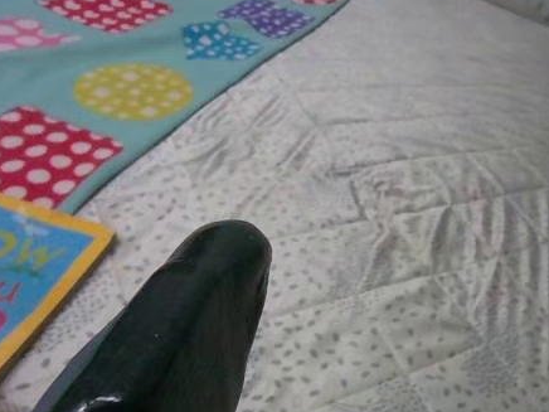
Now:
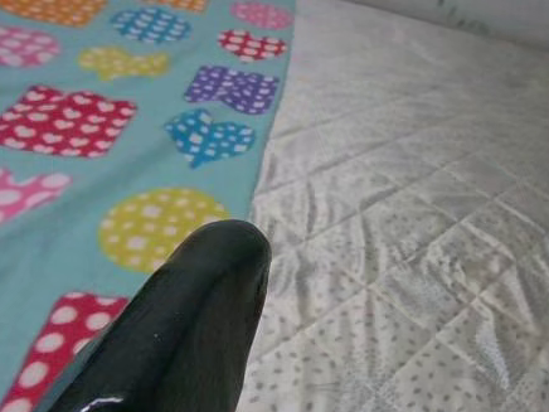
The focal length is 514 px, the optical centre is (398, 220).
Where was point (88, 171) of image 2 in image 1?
[97, 38]
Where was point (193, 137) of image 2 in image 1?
[203, 39]
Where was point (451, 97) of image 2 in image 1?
[487, 71]
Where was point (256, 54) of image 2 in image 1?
out of view
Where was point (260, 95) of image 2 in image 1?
[288, 26]
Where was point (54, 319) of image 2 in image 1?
[2, 117]
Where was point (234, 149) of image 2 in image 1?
[234, 56]
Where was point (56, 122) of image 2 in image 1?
[100, 5]
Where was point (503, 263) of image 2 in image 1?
[433, 202]
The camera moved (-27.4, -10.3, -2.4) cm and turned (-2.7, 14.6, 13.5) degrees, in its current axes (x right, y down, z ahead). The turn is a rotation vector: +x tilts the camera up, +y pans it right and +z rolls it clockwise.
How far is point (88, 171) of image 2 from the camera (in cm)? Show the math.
Match in image 1: (97, 38)
Lens distortion: small
Corrected for the turn = (97, 38) rotated by (2.7, -14.6, -13.5) degrees = (-173, 77)
Shift in x = -173 - 88 = -261 px
Pixels from centre = -173 - 398 = -571 px
Depth = (focal length * move right - pixels from centre * move ahead) / shift = (514 * (-27.4) - (-571) * (-2.4)) / (-261) = (-14083.6 - 1370.4) / (-261) = -15454 / (-261) = 59.2 cm
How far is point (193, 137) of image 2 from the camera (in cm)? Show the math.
Match in image 1: (203, 39)
Lens distortion: small
Corrected for the turn = (203, 39) rotated by (2.7, -14.6, -13.5) degrees = (-21, 57)
Shift in x = -21 - 193 = -214 px
Pixels from centre = -21 - 398 = -419 px
Depth = (focal length * move right - pixels from centre * move ahead) / shift = (514 * (-27.4) - (-419) * (-2.4)) / (-214) = (-14083.6 - 1005.6) / (-214) = -15089.2 / (-214) = 70.5 cm
